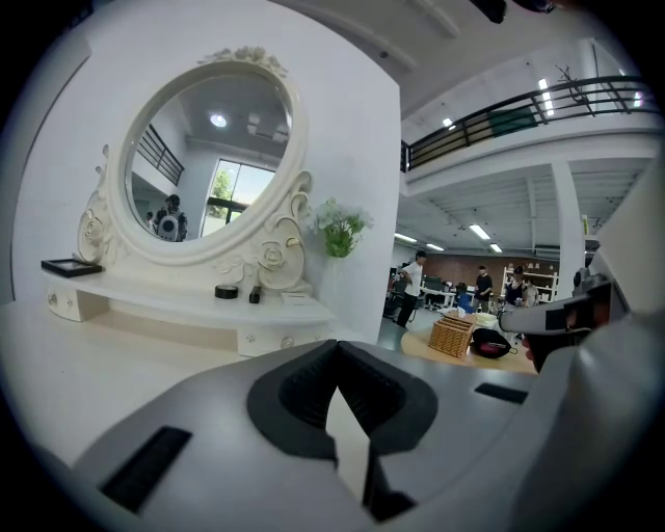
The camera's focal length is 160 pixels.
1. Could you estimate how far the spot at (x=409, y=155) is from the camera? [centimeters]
268
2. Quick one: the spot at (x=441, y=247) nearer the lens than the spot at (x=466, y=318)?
No.
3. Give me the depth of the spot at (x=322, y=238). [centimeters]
41
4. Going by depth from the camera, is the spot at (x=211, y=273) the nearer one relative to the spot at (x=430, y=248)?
Yes.
